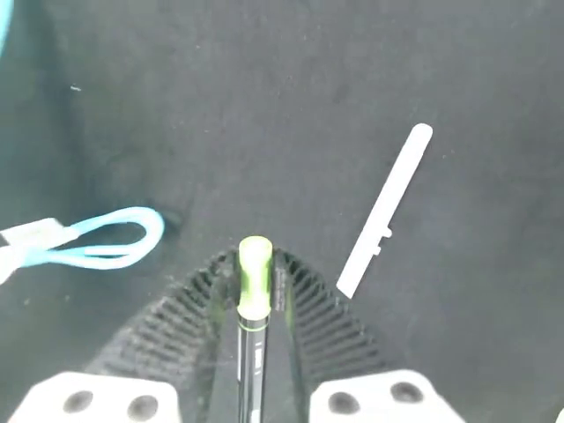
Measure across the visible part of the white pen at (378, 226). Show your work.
Actual size ~ 11.9 cm
Opposite edges: (346, 295), (427, 125)
Apparent size = sqrt((427 - 346)**2 + (295 - 125)**2) = 188 px
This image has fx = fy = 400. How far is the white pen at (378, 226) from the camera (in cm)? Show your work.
Distance from the camera = focal length * actual size / apparent size = 400 * 11.9 / 188 = 25.3 cm
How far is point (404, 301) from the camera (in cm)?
26.5
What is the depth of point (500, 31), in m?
0.234
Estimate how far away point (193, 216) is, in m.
0.255
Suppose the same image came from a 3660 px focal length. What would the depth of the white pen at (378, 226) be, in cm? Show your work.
Distance from the camera = focal length * actual size / apparent size = 3660 * 11.9 / 188 = 231.7 cm
